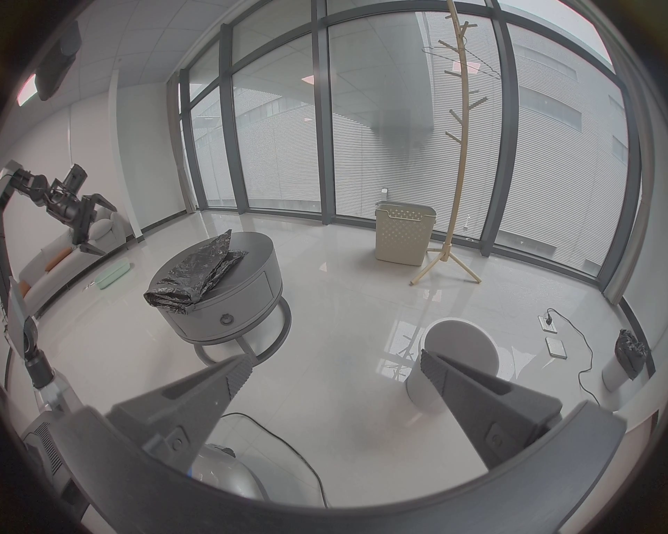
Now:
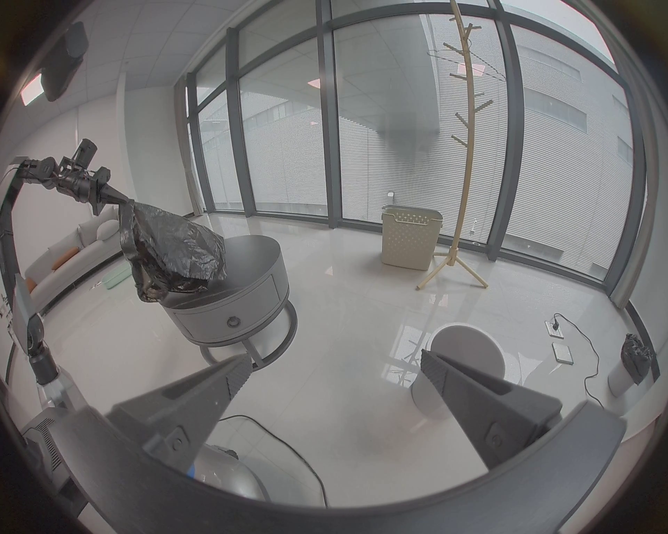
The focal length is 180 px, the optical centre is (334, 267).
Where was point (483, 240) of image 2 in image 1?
[477, 236]
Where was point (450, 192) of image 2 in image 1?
[442, 188]
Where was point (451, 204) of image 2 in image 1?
[444, 200]
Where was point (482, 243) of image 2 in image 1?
[475, 239]
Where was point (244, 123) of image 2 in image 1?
[236, 120]
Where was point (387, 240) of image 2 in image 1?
[380, 236]
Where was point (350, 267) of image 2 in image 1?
[344, 263]
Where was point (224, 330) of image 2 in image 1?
[217, 328]
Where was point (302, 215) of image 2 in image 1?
[295, 211]
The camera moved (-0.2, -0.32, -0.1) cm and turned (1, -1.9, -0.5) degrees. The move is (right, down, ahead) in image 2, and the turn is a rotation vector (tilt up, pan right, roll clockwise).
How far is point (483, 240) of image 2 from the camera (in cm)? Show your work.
In image 1: (477, 236)
Lens distortion: too large to triangulate
Depth ~ 124.8 cm
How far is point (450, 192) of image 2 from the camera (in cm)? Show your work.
In image 1: (442, 188)
Lens distortion: too large to triangulate
Depth ~ 123.5 cm
